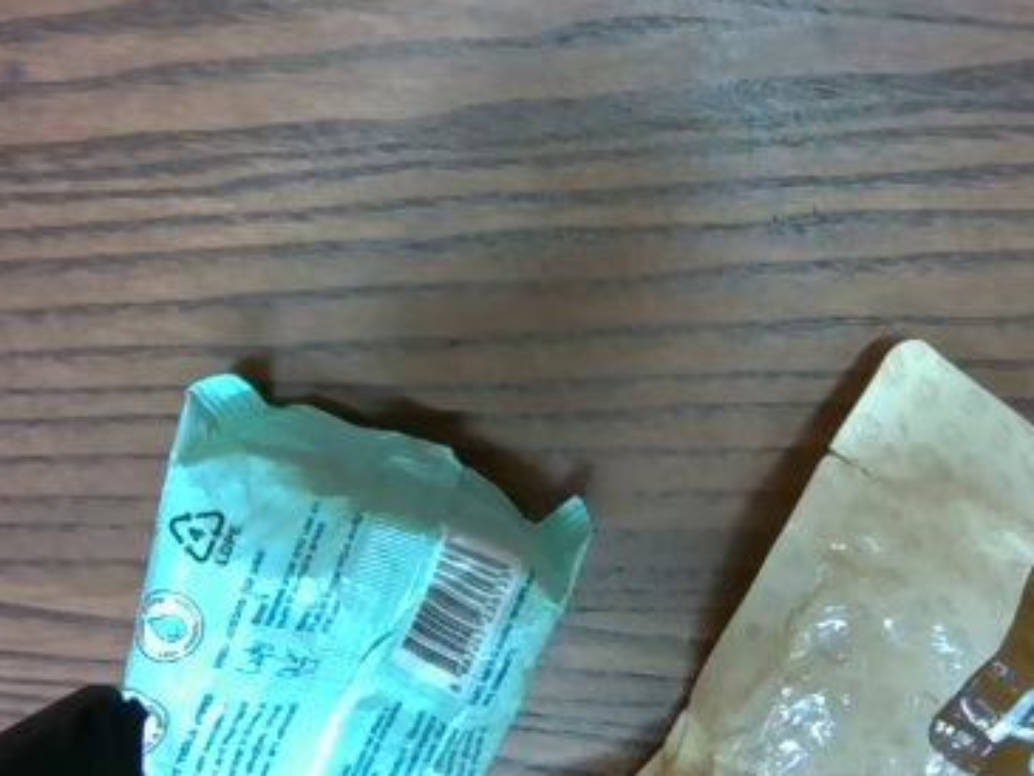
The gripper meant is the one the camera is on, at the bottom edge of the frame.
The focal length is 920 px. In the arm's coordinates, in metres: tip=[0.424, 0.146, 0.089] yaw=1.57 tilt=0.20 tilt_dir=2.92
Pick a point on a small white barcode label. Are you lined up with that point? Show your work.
Small white barcode label: pixel (477, 573)
Going straight down, the gripper lands at: (604, 470)
Offset right in the image ≈ -0.024 m
Offset up in the image ≈ -0.014 m
Image right, in the arm's axes = (cos(yaw), sin(yaw)) = (cos(1.57), sin(1.57)) = (0.001, 1.000)
Image up, in the arm's axes = (-sin(yaw), cos(yaw)) = (-1.000, 0.001)
Move = offset right * image right + offset up * image up = -0.024 * (0.001, 1.000) + (-0.014) * (-1.000, 0.001) = (0.014, -0.024) m
Target = tip + move = (0.424, 0.146) + (0.014, -0.024) = (0.438, 0.122) m
Distance to move = sqrt(0.014^2 + (-0.024)^2) = 0.028 m
Lined up (within 0.02 m)? 0.028 >= 0.02, so no
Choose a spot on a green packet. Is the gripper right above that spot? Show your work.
Green packet: pixel (358, 582)
Going straight down, the gripper lands at: (604, 470)
Offset right in the image ≈ -0.045 m
Offset up in the image ≈ -0.014 m
Image right, in the arm's axes = (cos(yaw), sin(yaw)) = (cos(1.57), sin(1.57)) = (0.001, 1.000)
Image up, in the arm's axes = (-sin(yaw), cos(yaw)) = (-1.000, 0.001)
Move = offset right * image right + offset up * image up = -0.045 * (0.001, 1.000) + (-0.014) * (-1.000, 0.001) = (0.014, -0.045) m
Target = tip + move = (0.424, 0.146) + (0.014, -0.045) = (0.438, 0.101) m
Distance to move = sqrt(0.014^2 + (-0.045)^2) = 0.047 m
Lined up (within 0.02 m)? 0.047 >= 0.02, so no
